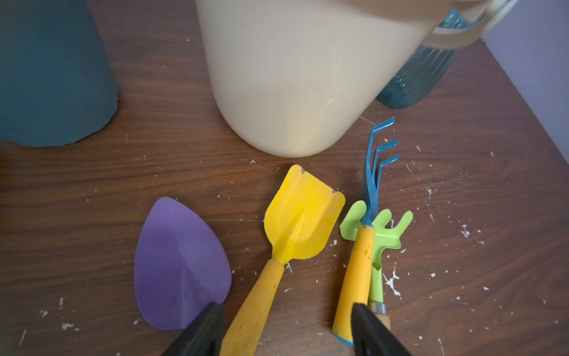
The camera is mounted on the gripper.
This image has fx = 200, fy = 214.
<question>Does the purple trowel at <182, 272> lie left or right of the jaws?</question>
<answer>Left</answer>
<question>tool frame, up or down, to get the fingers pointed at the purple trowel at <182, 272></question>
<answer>Down</answer>
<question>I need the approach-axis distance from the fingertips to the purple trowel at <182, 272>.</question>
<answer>Approximately 6.4 cm</answer>
